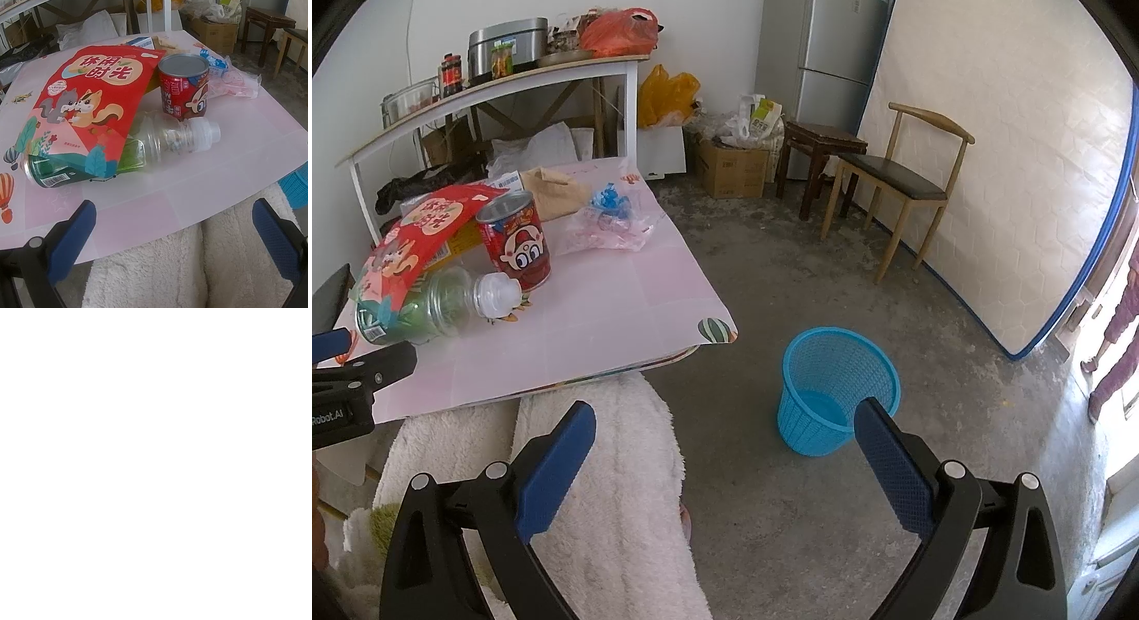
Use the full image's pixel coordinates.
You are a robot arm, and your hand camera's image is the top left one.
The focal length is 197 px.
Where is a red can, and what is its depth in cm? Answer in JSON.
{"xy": [184, 84], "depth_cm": 21.8}
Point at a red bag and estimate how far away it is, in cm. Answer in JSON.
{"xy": [90, 104], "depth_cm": 18.0}
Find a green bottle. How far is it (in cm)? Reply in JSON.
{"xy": [135, 153], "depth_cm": 18.9}
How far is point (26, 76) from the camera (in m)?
0.442
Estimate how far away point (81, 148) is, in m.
0.159
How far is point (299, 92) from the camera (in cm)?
117.4
